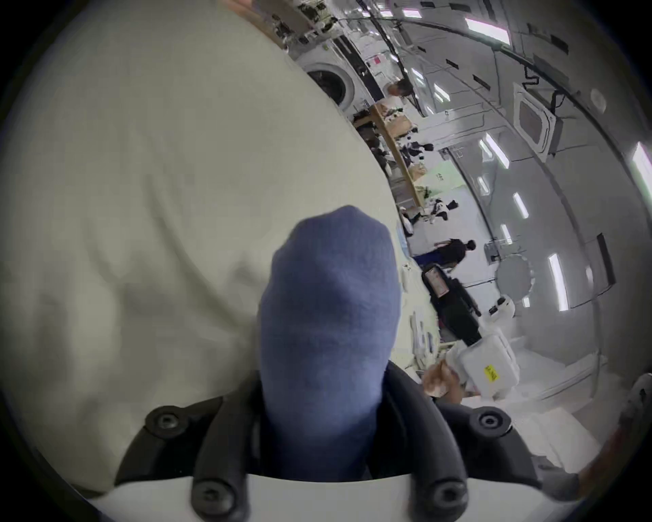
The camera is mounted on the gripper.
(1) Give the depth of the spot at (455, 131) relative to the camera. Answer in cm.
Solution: 457.1 centimetres.
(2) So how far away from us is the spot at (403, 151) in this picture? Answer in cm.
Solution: 198.0 centimetres.
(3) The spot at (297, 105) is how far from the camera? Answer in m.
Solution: 0.342 metres.
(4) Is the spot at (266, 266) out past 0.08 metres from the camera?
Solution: Yes.
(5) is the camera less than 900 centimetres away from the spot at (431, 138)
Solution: Yes.
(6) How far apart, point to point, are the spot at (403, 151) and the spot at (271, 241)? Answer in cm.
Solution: 242.3 centimetres.
